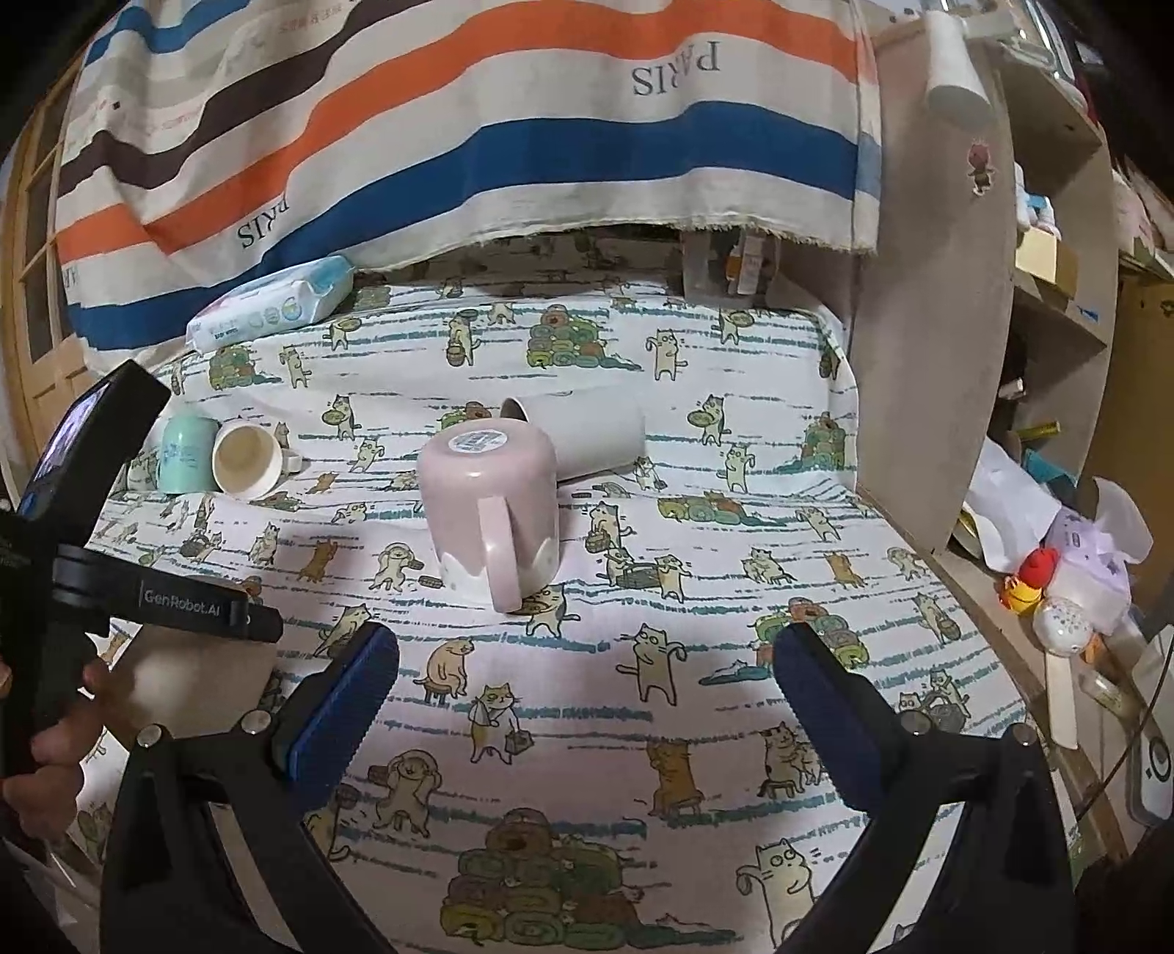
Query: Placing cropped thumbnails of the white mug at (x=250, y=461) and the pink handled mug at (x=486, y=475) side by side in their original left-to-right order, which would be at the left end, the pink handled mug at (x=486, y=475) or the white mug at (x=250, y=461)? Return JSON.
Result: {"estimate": "the white mug"}
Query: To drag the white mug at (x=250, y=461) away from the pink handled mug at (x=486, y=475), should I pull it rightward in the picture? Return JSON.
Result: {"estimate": "no"}
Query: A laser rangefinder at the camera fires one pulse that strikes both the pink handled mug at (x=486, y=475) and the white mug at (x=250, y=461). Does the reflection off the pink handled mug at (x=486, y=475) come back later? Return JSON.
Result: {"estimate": "no"}
